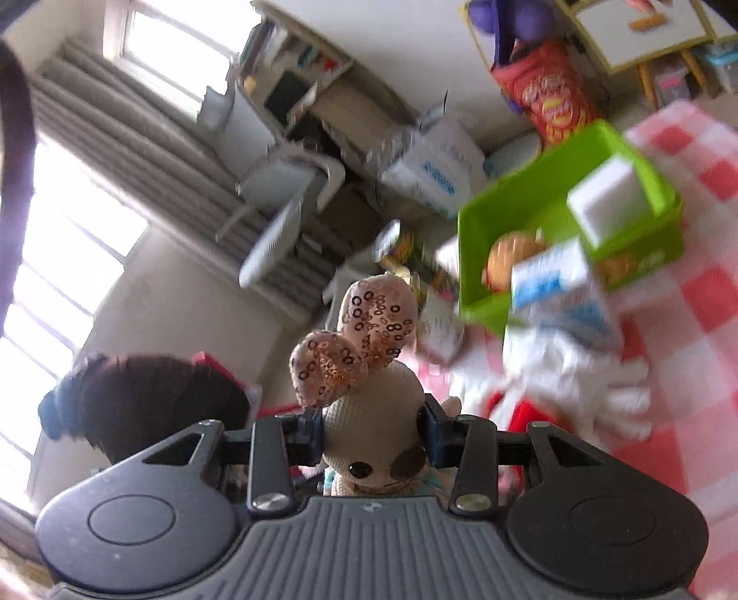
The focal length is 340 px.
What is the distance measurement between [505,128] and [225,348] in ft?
5.708

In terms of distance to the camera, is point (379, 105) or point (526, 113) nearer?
point (526, 113)

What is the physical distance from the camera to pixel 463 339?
419mm

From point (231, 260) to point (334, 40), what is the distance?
1139 mm

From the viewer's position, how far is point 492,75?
2.749 feet

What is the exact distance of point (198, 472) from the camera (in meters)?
0.061

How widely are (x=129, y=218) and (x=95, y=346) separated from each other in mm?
731

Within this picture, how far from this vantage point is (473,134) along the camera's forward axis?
124.1 centimetres

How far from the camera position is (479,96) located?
1.083 m

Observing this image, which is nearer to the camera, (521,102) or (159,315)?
(521,102)

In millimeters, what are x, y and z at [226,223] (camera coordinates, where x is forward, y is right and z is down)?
(1475, -684, -460)

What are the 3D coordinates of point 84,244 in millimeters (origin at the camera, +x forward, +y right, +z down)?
(1364, -1586, -421)

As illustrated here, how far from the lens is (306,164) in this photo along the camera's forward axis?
117.5 cm

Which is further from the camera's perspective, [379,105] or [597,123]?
[379,105]

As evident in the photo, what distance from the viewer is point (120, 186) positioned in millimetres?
1258

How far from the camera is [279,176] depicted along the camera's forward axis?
123.6 cm

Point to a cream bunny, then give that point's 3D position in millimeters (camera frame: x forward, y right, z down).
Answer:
(369, 393), at (112, -1, 24)

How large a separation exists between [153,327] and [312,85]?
1484 millimetres
